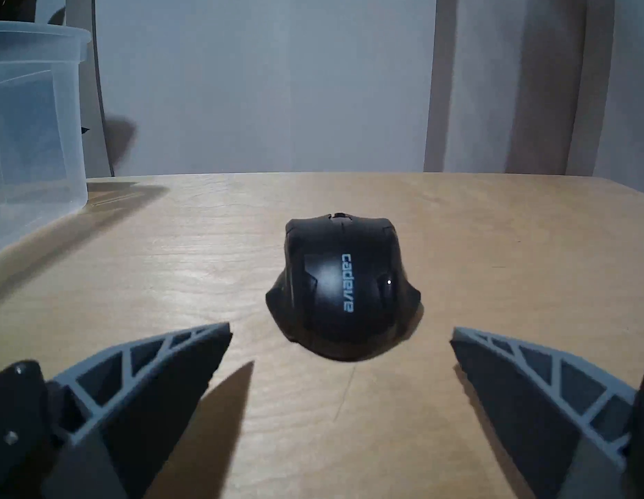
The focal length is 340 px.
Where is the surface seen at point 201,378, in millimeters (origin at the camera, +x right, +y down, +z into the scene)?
(-35, 38, 97)

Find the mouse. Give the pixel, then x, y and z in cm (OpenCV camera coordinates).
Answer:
(341,292), at (0.8, 1.8, 14.1)

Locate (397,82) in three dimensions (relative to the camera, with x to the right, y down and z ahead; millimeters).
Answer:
(266, -591, 1130)

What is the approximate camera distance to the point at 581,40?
1236mm

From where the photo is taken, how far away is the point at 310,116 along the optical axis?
1.17 m

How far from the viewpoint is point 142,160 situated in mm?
1387

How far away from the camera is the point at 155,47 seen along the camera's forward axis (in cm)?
120.3

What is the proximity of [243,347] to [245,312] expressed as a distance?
0.03 metres

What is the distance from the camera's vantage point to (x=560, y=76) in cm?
130.7

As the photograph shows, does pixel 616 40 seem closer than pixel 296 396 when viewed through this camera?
No

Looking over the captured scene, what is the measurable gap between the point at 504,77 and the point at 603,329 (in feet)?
5.08

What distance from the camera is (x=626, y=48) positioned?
3.514ft

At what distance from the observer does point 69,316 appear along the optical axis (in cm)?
16.2

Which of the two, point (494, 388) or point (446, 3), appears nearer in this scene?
point (494, 388)

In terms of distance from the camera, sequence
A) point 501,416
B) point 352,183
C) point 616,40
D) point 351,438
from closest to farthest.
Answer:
point 501,416, point 351,438, point 352,183, point 616,40

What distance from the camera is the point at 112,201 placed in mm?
335

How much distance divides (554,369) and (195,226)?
0.26 meters

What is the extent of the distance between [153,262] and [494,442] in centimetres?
20.7
